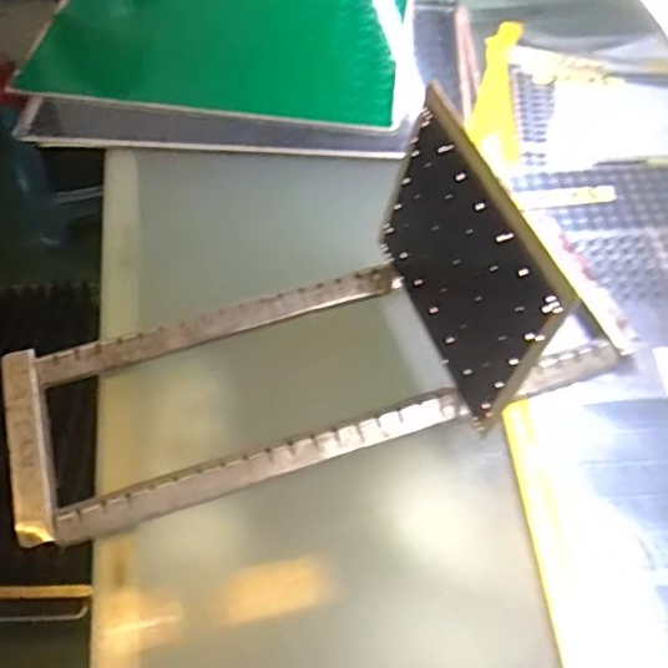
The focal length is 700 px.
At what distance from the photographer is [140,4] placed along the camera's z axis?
1.113 metres

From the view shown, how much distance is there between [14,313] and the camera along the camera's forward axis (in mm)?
1294

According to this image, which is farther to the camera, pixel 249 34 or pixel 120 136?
pixel 249 34

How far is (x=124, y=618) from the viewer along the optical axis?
0.531m

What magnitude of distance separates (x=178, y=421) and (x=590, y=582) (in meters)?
0.383

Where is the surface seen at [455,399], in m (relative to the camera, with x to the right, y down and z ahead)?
(0.105, 0.056, 0.603)

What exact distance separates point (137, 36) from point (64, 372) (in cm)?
73.8

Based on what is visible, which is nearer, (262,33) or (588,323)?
(588,323)

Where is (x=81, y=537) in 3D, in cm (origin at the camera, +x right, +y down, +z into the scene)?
(-19.5, 15.8, 54.3)

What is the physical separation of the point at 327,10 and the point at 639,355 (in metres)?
0.658

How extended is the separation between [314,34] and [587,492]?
732mm

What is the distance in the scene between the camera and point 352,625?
657mm

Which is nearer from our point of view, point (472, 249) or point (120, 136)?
point (472, 249)

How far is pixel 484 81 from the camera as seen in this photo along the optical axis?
891 millimetres

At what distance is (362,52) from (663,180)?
412mm

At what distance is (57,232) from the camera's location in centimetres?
166.0

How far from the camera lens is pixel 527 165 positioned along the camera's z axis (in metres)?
0.793

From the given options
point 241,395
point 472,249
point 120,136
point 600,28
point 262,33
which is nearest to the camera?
point 472,249

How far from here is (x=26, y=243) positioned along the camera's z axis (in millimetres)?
1658

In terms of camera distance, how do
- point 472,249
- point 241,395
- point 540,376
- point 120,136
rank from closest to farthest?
point 472,249 < point 540,376 < point 241,395 < point 120,136

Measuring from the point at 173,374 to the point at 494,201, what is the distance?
0.332 meters

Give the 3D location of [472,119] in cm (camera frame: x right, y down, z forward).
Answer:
(16.4, -25.4, 83.0)

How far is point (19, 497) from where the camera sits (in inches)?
21.81
